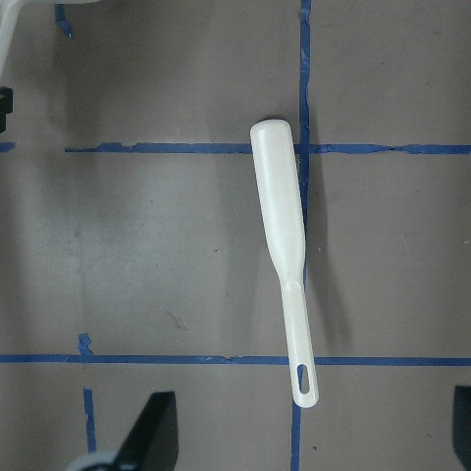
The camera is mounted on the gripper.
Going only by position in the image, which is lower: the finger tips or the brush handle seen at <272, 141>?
The finger tips are lower in the image.

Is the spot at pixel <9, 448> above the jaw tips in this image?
No.

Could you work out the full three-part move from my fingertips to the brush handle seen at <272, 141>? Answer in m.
Travel 0.018 m to the left, 0.116 m up and 0.289 m forward.

